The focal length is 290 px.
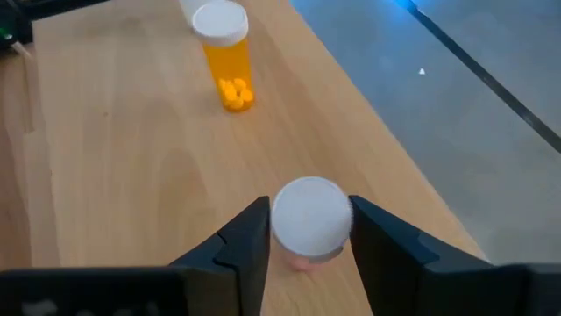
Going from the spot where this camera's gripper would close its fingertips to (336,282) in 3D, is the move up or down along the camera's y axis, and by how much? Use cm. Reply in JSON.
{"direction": "down", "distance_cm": 4.1}

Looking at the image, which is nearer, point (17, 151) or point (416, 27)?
point (17, 151)

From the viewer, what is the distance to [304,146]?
16.7cm

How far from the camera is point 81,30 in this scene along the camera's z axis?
0.718 ft

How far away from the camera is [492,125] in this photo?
4.558 ft

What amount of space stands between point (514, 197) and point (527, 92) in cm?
63.9

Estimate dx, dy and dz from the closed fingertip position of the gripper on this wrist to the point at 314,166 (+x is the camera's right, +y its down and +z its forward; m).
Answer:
(0.005, -0.014, 0.052)

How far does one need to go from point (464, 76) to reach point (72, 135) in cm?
179.1

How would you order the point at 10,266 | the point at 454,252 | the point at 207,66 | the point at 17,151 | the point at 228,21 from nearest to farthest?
the point at 454,252 → the point at 228,21 → the point at 207,66 → the point at 10,266 → the point at 17,151

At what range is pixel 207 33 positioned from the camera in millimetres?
130

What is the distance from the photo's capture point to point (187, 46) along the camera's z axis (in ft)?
0.659

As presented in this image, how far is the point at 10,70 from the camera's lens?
1.304ft

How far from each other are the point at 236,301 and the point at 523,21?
2387 mm

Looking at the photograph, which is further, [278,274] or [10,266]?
[10,266]

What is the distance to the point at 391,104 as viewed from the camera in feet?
4.716

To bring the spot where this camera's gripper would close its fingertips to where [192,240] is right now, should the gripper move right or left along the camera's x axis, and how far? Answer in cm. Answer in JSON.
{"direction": "left", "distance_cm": 5.8}

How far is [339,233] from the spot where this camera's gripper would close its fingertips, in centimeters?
2.4

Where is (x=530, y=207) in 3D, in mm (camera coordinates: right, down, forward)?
(1049, 212, 1206)

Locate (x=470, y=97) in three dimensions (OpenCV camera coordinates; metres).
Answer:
(0.955, -0.313, 1.462)

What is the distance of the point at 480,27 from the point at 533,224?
1.196 m

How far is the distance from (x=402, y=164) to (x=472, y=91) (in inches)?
64.48

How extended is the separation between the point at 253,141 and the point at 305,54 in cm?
7.7

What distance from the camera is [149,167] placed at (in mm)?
160

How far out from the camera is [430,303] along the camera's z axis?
5.7cm

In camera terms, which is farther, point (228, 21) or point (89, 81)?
point (89, 81)

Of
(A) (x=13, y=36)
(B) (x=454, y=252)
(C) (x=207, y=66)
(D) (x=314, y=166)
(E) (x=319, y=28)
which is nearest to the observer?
(B) (x=454, y=252)

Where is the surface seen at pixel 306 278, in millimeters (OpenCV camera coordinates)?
(10, 58, 136)
